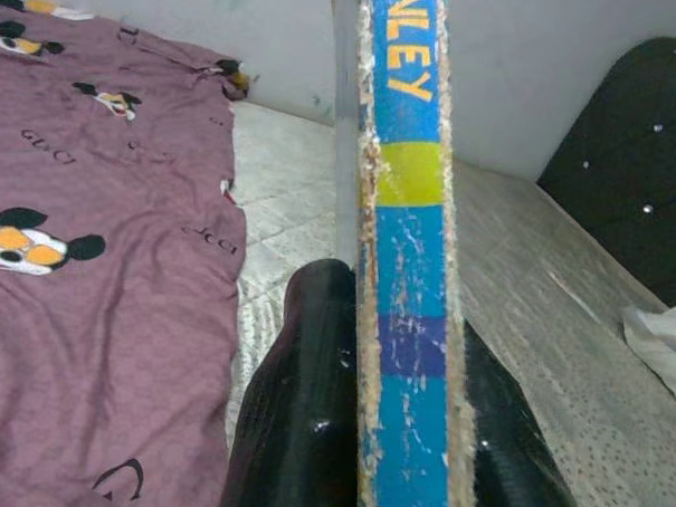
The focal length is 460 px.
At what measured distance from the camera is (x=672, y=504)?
2.014 ft

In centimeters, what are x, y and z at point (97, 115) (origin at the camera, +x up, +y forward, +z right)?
(25.8, 85.2, -44.9)

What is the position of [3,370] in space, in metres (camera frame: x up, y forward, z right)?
(-0.109, 0.425, -0.312)

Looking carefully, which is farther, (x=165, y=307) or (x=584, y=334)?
(x=584, y=334)

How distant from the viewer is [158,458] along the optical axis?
0.398 m

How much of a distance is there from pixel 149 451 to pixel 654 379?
0.902 metres

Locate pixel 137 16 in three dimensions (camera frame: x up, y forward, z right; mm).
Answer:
(584, 1121, -491)

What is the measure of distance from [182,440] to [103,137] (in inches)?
23.79

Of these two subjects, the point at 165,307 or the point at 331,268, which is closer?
the point at 331,268

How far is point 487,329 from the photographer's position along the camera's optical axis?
791 millimetres

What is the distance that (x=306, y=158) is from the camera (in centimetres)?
110.7

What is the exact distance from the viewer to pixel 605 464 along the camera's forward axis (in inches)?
24.74

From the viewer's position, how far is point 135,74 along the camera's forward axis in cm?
103.1

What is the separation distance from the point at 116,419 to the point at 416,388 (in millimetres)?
447

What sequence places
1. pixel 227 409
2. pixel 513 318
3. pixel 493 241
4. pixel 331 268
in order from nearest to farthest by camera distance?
pixel 331 268 < pixel 227 409 < pixel 513 318 < pixel 493 241

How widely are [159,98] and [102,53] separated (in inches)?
6.93

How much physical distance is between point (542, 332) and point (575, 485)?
12.63 inches

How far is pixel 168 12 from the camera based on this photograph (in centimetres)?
113.0

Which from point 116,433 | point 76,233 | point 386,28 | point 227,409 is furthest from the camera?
point 76,233

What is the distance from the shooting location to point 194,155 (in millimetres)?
872

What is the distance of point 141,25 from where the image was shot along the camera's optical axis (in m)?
1.133

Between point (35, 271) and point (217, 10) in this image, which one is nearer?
point (35, 271)

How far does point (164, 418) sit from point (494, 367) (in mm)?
431
